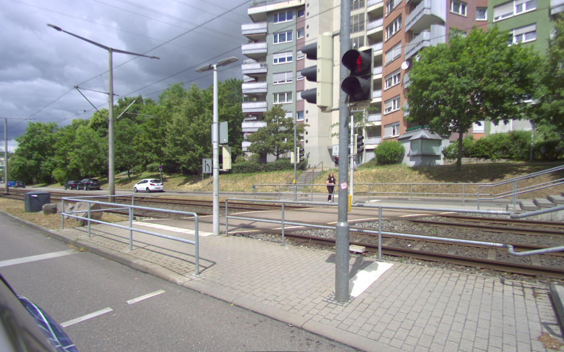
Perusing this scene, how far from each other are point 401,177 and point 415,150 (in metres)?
6.51

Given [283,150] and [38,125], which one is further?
[38,125]

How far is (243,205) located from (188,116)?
22.4 metres

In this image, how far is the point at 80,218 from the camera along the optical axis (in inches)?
352

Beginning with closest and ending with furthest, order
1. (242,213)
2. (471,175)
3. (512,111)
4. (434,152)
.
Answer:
1. (242,213)
2. (512,111)
3. (471,175)
4. (434,152)

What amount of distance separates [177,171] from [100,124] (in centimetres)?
3827

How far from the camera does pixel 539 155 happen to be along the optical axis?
66.7 feet

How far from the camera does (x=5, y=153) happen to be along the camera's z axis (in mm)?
40262

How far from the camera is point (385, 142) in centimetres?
2891

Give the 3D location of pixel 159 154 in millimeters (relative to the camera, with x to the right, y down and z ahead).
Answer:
(-15585, -2612, 38500)

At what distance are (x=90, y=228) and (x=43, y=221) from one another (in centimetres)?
267

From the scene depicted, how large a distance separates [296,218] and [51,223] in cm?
784

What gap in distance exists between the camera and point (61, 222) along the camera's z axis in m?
8.39

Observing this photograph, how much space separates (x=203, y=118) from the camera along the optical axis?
35.9 m

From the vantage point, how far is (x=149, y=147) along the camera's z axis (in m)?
40.6

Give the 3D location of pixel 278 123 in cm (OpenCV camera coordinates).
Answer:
(8, -600, 3501)

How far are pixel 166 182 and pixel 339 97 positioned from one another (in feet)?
125

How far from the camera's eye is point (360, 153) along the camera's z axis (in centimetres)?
1280

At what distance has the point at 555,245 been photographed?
596 centimetres

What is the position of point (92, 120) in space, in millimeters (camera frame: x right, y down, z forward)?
(-43479, -12583, 68933)

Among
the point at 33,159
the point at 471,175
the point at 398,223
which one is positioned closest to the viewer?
the point at 398,223

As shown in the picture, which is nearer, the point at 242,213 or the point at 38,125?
the point at 242,213

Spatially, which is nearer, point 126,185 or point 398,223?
point 398,223
